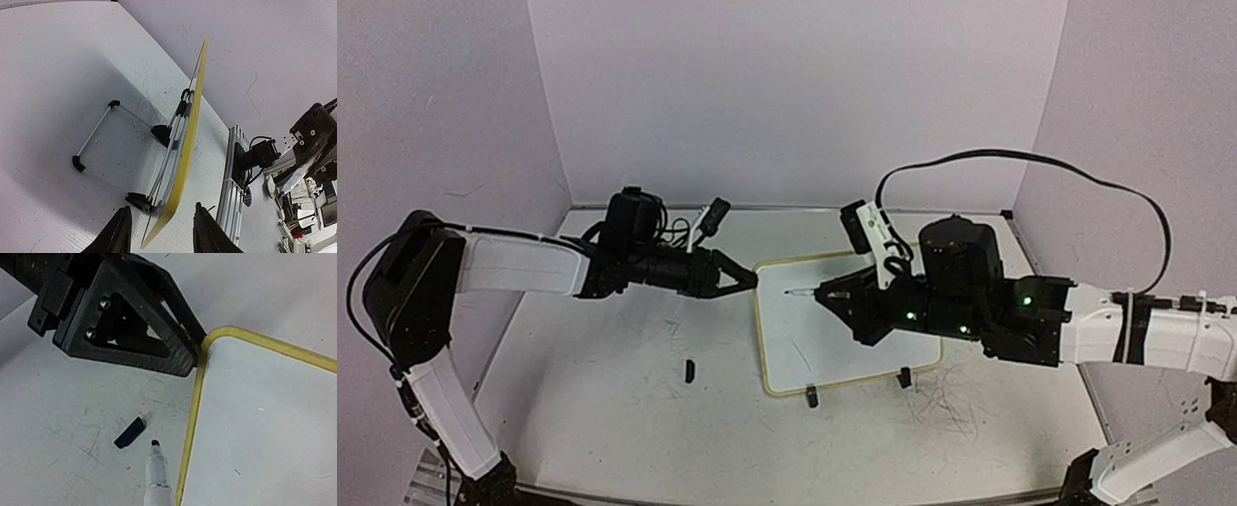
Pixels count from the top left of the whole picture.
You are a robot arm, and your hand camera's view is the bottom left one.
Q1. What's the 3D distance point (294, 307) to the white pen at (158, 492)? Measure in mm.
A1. Around 441 millimeters.

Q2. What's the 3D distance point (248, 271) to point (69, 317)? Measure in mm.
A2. Around 416 millimeters.

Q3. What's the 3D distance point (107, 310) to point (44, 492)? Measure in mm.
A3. Around 270 millimeters.

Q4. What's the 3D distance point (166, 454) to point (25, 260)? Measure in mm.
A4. Around 248 millimeters.

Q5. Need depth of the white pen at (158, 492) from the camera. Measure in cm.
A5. Depth: 10.9 centimeters.

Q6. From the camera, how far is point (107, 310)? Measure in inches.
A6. Maybe 8.6 inches.

